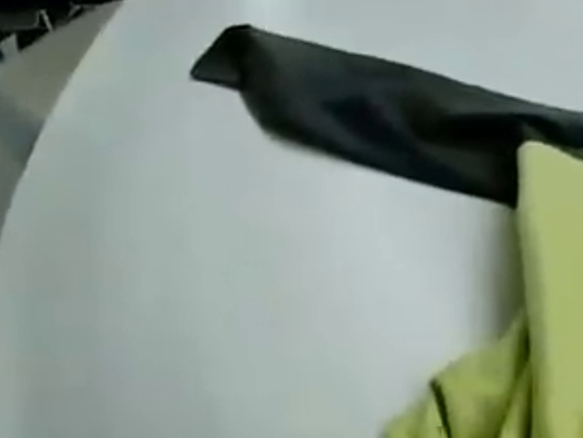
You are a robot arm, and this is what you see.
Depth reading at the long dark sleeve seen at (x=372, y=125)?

In camera coordinates, the long dark sleeve seen at (x=372, y=125) has a depth of 23.6 cm.

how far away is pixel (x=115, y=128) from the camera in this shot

Pixel (x=115, y=128) is at a depth of 28.8 cm.

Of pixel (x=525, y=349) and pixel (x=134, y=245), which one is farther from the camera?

Measured from the camera, the farther of pixel (x=134, y=245) and pixel (x=525, y=349) is pixel (x=134, y=245).

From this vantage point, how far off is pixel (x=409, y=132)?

From the look of it, pixel (x=409, y=132) is 22.6 cm from the camera.

